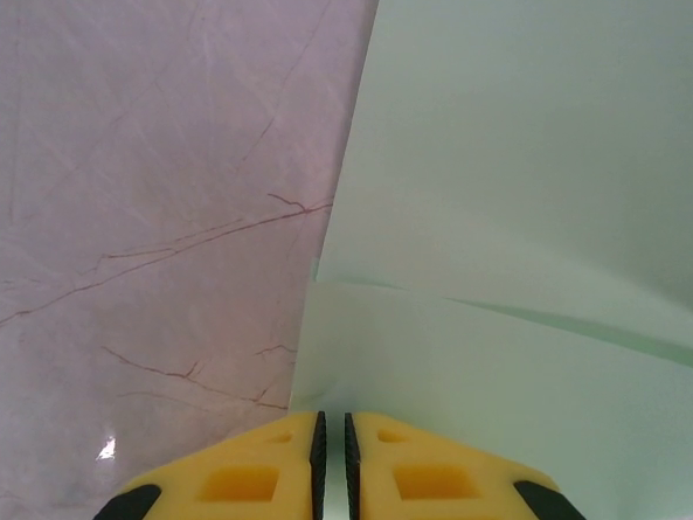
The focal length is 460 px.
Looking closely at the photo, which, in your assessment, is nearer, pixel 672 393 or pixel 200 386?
pixel 200 386

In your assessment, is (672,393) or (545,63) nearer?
(545,63)

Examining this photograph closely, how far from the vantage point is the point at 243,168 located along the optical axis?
3.33 inches

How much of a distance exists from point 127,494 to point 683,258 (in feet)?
0.417

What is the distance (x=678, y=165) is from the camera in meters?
0.108

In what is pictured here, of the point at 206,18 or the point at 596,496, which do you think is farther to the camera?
the point at 596,496

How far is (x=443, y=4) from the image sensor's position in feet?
0.292

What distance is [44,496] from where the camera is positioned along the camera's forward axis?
0.278ft

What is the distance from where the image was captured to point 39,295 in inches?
3.11

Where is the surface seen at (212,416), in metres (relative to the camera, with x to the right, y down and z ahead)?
(-0.027, 0.031, 0.091)

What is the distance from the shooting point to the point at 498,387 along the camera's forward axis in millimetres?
105

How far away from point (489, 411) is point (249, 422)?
0.054 metres

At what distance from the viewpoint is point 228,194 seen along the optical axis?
8.5 centimetres

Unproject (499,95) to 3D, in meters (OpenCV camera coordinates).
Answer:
(0.031, -0.034, 0.094)

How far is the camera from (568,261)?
10.5cm

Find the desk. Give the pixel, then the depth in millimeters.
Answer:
(139,214), 81 millimeters

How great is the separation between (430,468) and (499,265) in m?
0.048
